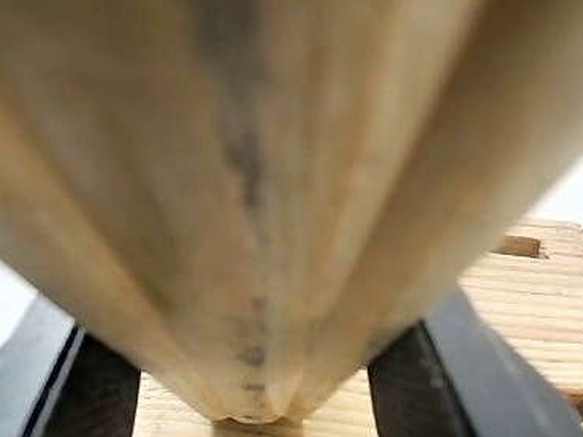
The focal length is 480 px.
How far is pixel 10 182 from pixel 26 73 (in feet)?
0.040

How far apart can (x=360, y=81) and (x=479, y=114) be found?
0.012 meters

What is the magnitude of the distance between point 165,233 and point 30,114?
0.018 m

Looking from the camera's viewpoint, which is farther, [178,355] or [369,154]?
[178,355]

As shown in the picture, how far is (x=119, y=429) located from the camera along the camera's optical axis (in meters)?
0.075

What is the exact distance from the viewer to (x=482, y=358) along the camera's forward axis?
65 mm

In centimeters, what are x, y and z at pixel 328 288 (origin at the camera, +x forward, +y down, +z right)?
(6.1, 0.9, 0.5)

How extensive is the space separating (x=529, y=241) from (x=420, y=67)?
0.183 meters

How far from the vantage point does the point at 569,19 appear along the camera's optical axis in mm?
38

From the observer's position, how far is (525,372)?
6.4cm

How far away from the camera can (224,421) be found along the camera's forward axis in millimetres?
127

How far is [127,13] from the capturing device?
3.5 cm

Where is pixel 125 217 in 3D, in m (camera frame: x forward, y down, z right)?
(0.050, 0.000, -0.018)

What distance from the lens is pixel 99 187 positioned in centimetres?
4.7

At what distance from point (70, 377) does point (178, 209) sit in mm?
30

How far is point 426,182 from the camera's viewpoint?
0.049 meters

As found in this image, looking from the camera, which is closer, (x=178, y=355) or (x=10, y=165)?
(x=10, y=165)

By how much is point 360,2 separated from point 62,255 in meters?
0.041

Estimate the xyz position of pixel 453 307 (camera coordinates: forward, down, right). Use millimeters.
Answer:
(71, 13, 24)

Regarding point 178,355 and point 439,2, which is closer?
point 439,2

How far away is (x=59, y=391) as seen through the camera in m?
0.059
